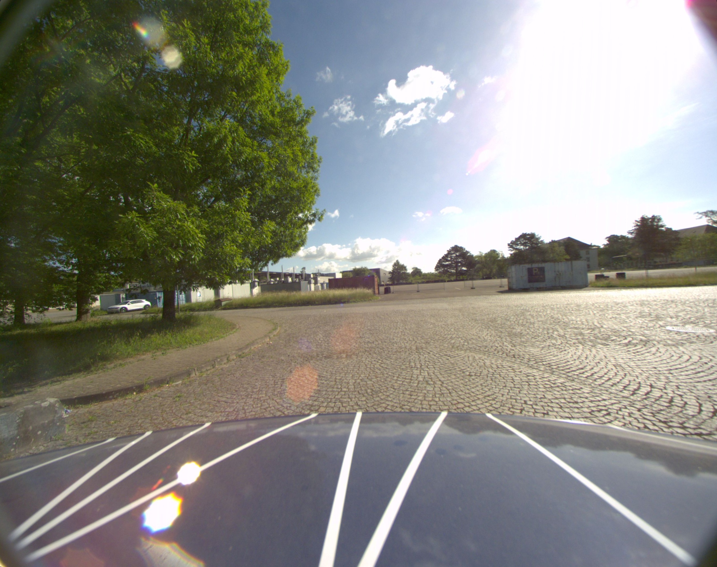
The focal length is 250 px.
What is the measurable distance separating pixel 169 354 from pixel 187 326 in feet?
16.1

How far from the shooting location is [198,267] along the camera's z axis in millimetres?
5826

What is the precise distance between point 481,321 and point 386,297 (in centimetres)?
1919

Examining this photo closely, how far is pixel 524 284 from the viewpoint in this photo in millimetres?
24855

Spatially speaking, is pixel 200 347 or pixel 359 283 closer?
pixel 200 347

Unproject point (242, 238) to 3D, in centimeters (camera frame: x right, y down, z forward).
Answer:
(-364, -148, 781)

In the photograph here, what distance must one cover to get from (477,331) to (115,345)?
10.8 metres

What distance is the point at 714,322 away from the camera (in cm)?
713

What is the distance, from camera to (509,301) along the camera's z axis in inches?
635

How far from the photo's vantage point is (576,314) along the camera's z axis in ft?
32.5

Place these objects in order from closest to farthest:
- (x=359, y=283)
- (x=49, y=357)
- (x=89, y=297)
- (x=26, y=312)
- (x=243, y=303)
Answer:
(x=49, y=357) < (x=26, y=312) < (x=89, y=297) < (x=243, y=303) < (x=359, y=283)

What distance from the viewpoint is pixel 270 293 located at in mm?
30812

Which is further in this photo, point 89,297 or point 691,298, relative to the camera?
point 89,297

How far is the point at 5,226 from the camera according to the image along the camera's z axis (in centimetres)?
691

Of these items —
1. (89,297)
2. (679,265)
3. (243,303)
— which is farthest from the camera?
(679,265)

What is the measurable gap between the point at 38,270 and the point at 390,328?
13951 mm

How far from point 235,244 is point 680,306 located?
16.6 meters

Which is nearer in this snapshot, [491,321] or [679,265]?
[491,321]

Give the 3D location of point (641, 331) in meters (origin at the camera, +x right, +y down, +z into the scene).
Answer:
(7.54, 1.22, 6.74)

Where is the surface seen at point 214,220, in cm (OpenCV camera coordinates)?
(-368, -165, 637)

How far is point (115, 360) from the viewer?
5.59 m

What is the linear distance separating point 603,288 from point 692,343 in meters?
22.2

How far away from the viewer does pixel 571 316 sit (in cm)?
959
